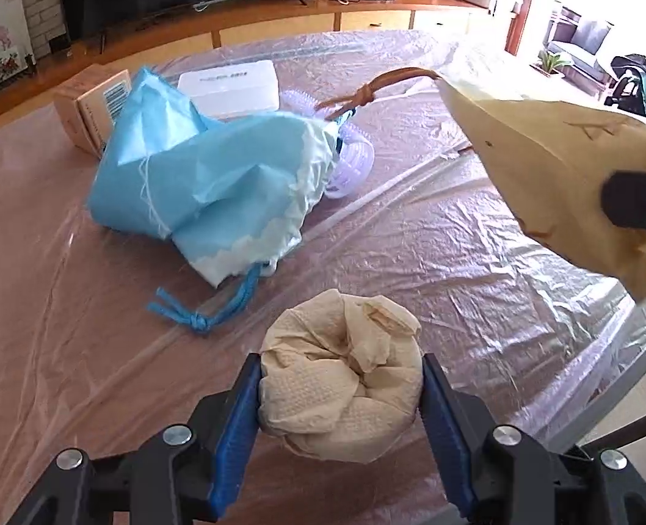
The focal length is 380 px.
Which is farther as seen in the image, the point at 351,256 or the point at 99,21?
the point at 99,21

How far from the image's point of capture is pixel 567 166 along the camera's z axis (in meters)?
0.103

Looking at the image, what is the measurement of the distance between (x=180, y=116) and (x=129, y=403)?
14.1cm

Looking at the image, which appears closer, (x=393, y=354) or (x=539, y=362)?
(x=393, y=354)

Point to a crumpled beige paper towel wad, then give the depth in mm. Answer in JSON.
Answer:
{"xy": [341, 375], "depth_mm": 103}

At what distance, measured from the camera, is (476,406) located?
85 mm

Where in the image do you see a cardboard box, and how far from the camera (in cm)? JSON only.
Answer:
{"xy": [93, 107], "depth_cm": 20.8}

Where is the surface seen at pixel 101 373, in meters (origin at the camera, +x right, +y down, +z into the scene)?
(-0.101, 0.049, 0.142)

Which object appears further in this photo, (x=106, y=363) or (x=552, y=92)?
(x=552, y=92)

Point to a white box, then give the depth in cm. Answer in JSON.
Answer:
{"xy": [231, 88], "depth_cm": 25.4}

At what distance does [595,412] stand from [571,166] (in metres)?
0.101

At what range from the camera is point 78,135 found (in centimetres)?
22.9

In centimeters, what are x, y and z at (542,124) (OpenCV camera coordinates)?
(7.5, -4.9, 10.8)

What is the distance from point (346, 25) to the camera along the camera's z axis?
1544mm

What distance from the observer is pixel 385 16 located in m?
1.590

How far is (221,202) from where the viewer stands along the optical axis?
14.9 cm

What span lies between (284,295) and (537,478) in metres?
0.133

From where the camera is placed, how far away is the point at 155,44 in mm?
1200

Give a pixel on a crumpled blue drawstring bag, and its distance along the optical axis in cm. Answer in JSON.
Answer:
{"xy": [209, 183], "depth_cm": 14.6}

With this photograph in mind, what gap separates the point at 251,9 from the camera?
4.555ft

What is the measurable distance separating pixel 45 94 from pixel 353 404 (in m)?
1.651
